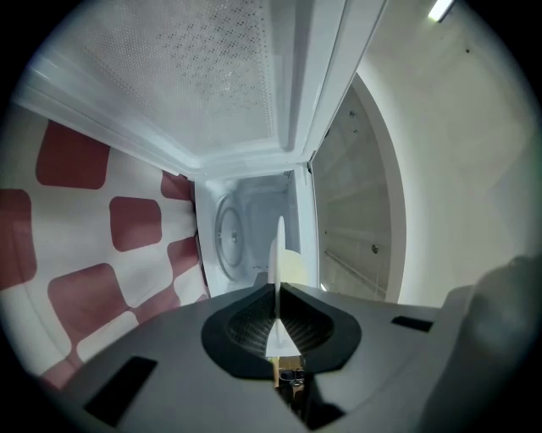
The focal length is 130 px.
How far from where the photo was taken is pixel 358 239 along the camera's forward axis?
3.357m

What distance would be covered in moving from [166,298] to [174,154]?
220mm

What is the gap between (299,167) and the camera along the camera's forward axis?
224 millimetres

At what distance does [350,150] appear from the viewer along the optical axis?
3160mm

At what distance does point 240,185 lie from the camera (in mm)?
388

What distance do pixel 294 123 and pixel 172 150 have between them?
0.522 feet

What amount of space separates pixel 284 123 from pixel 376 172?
335.3cm

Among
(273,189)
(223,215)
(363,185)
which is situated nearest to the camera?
(223,215)

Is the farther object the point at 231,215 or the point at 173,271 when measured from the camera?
the point at 231,215

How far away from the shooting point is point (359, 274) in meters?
3.267

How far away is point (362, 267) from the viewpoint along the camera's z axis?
318.8 cm

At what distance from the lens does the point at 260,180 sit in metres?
0.383

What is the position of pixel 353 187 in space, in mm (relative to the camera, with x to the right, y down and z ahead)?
(2386, -960, 3362)

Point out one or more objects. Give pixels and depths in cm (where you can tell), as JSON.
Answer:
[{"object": "empty turntable", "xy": [227, 238], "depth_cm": 32.0}, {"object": "plate", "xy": [279, 246]}]

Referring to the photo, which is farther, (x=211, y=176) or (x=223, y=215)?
(x=223, y=215)

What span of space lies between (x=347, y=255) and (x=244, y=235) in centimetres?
459.3

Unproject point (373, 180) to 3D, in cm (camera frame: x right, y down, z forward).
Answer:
(236.4, -92.7, 250.4)

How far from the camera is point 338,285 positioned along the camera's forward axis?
15.035ft
